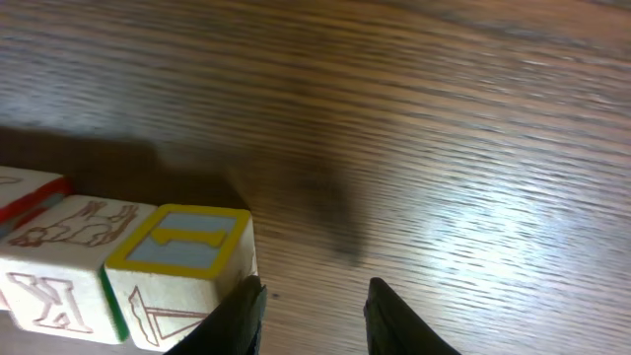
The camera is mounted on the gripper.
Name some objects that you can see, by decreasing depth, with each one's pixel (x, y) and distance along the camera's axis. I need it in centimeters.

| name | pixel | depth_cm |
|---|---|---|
| wooden toy block | [25, 194] | 9.1 |
| wooden toy block | [53, 280] | 8.1 |
| wooden toy block | [179, 264] | 8.0 |

